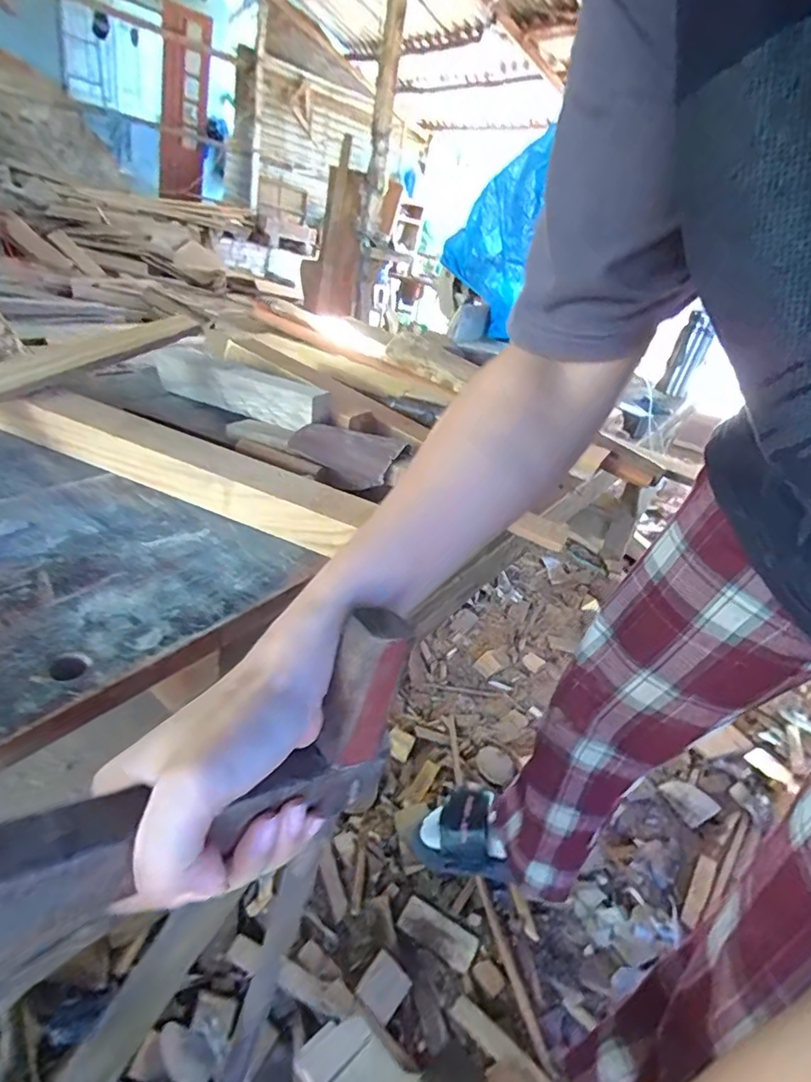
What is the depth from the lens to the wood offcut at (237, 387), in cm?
57.1
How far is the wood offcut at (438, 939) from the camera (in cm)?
86.2
